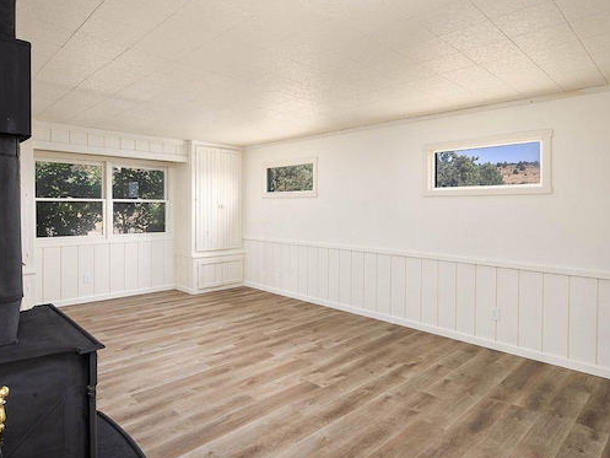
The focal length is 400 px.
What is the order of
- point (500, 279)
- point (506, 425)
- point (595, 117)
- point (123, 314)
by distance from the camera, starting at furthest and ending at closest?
point (123, 314), point (500, 279), point (595, 117), point (506, 425)

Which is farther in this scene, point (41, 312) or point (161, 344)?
point (161, 344)

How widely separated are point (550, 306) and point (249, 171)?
4.92 meters

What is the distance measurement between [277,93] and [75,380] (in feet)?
9.19

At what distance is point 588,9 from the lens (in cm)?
200

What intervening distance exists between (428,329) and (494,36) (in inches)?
124

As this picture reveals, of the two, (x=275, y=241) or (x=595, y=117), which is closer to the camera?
(x=595, y=117)

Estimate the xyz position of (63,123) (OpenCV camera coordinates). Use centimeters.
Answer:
(-307, -134, 520)

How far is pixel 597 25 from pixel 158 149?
553 centimetres

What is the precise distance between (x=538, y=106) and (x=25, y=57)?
3902mm

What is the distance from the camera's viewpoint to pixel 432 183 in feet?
14.8

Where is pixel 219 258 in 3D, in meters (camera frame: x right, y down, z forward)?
(-1.41, 0.48, 6.68)

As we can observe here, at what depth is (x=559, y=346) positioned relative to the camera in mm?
3538

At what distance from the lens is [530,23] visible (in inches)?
86.4

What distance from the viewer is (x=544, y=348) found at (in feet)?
11.9

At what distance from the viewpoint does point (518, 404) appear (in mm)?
2829

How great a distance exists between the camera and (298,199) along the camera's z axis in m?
6.09

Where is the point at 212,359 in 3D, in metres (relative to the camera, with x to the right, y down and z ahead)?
(-0.84, 1.19, 3.73)

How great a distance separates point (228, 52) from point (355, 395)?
2602 millimetres

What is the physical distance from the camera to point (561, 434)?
245 centimetres

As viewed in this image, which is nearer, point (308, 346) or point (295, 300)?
point (308, 346)

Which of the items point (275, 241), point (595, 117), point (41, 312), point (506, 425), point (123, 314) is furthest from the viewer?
point (275, 241)

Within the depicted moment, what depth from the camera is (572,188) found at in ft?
11.4
